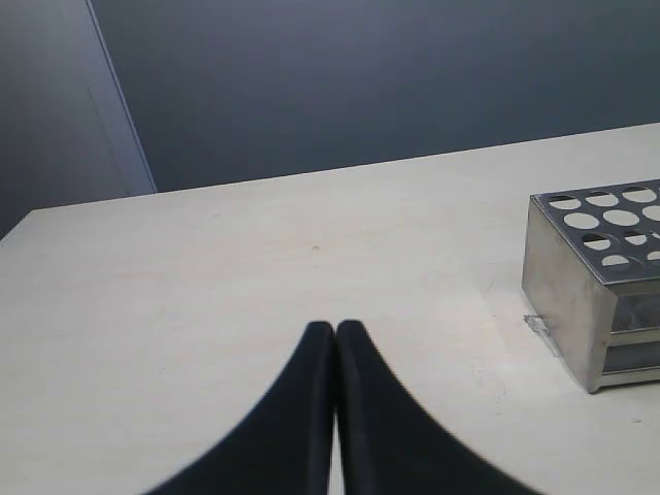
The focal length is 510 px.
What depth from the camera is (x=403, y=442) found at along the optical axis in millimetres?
69

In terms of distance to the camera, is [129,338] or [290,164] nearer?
[129,338]

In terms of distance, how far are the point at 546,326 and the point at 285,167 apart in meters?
0.74

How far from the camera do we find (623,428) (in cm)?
30.9

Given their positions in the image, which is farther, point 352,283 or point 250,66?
point 250,66

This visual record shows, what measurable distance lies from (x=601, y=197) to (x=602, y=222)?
43 mm

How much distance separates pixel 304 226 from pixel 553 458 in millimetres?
352

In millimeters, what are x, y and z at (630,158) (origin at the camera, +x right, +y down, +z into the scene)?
(375, -82, 636)

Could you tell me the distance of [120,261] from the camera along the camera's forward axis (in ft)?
1.86

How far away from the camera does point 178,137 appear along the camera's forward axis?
1.02m

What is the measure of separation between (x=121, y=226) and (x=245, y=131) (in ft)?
1.42

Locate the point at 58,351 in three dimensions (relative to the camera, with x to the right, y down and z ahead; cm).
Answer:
(-23.5, 11.0, 44.7)

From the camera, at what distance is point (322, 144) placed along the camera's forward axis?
3.408 ft

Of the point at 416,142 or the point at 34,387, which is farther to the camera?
the point at 416,142

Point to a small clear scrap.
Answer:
[541, 327]

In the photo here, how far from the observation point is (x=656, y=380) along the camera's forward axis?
0.33m

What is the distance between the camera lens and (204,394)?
37.8 cm

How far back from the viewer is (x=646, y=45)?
954mm
